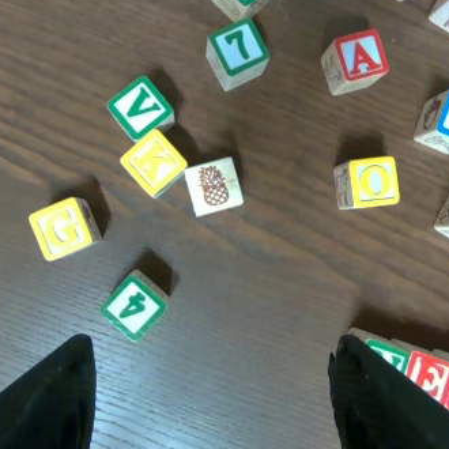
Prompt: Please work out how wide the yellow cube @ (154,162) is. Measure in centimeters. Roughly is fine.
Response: It's about 3 cm across.

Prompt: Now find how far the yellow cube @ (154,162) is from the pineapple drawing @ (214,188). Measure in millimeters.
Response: ~39 mm

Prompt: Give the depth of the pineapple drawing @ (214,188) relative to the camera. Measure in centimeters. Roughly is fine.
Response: 27 cm, roughly.

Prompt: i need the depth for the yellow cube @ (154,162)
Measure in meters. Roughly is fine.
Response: 0.27 m or so.

